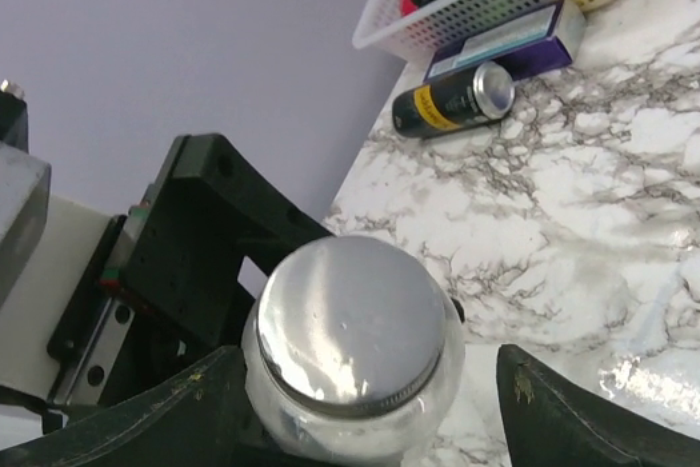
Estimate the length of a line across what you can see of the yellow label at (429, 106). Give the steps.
Actual size ≈ 5.8 cm
Endpoints: (416, 90), (447, 129)
Size in the image = sqrt((447 - 416)^2 + (129 - 90)^2) = 50 px
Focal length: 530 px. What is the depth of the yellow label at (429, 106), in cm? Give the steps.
Depth = focal length * actual size / size in the image = 530 * 5.8 / 50 = 61.5 cm
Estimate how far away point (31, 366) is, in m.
0.14
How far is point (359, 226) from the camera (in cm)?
67.4
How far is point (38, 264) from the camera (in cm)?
14.2
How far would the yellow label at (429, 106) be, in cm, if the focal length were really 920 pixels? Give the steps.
Depth = focal length * actual size / size in the image = 920 * 5.8 / 50 = 106.7 cm
